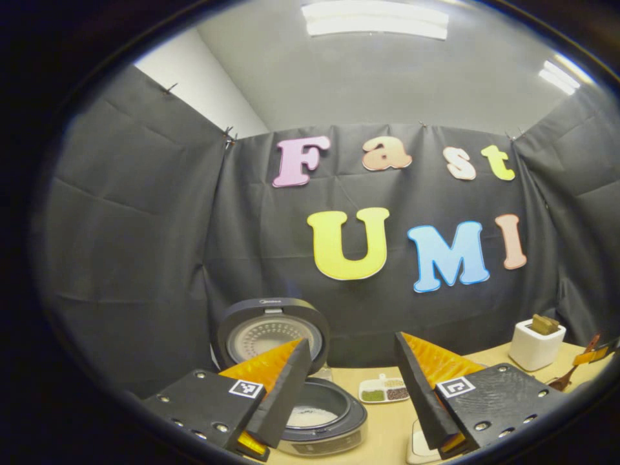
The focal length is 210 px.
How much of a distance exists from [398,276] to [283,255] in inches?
19.29

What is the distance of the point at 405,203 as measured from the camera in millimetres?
823

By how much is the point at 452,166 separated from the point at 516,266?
0.669 m

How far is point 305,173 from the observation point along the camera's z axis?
100.2 centimetres

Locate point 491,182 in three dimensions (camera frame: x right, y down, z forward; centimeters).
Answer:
(93.3, -31.5, 74.5)

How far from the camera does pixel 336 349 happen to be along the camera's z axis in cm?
70.8

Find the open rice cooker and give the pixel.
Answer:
[319, 420]

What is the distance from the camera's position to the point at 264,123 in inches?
105.38

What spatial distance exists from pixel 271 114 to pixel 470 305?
3198mm

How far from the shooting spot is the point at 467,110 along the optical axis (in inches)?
59.59

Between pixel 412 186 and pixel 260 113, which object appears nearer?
pixel 412 186

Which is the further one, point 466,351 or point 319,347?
point 466,351

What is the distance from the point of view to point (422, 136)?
922 mm

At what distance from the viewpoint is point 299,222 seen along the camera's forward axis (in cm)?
91.5

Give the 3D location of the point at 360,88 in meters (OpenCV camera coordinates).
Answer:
(0.478, -1.925, 1.819)

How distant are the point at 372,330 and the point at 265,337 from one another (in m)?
0.503

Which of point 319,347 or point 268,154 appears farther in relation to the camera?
point 268,154

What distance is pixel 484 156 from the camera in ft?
2.629
